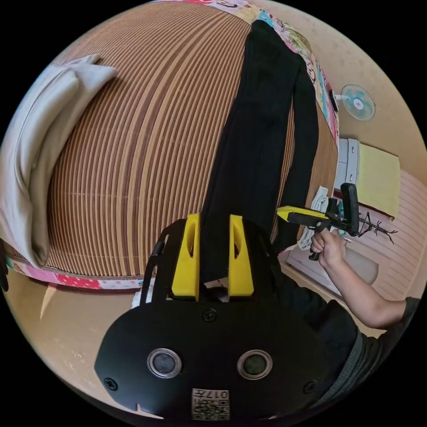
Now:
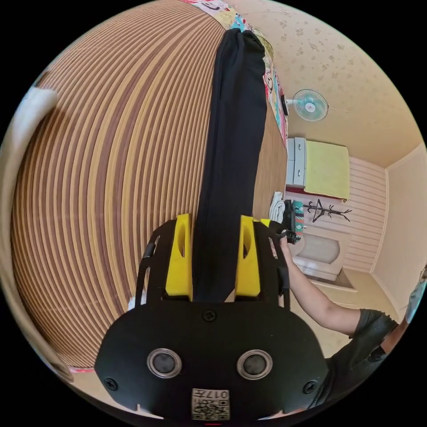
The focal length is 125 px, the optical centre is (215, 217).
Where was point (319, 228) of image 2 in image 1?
[363, 245]
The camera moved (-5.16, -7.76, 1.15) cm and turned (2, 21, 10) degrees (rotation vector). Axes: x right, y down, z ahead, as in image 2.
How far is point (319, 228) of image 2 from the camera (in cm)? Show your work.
Same point in image 1: (363, 245)
Lens distortion: too large to triangulate
Depth ≈ 183.6 cm
